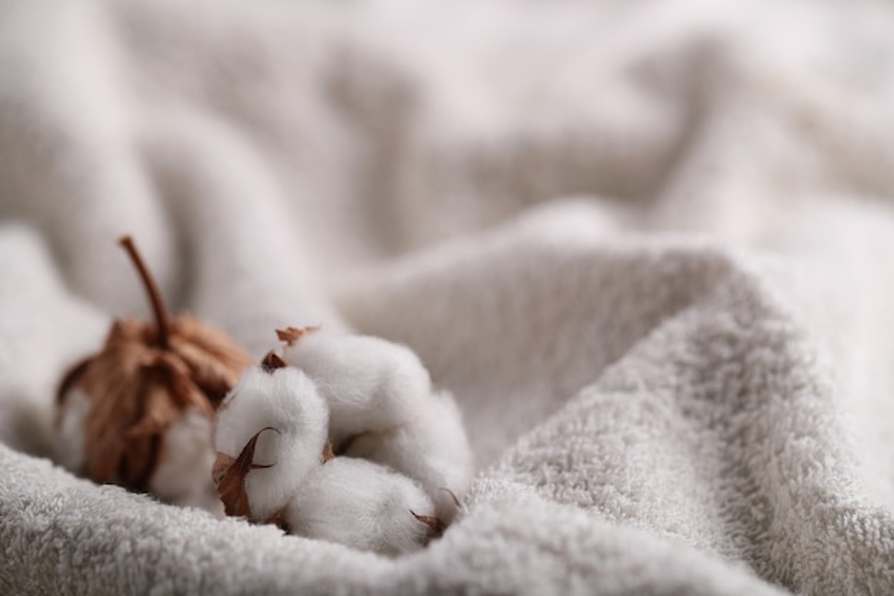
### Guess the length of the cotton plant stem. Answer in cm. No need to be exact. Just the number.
3

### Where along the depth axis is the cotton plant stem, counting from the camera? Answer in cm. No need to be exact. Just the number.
32

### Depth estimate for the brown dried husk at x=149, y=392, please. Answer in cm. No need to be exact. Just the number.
31

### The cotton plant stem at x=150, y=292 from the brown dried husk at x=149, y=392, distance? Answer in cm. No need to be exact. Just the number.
2

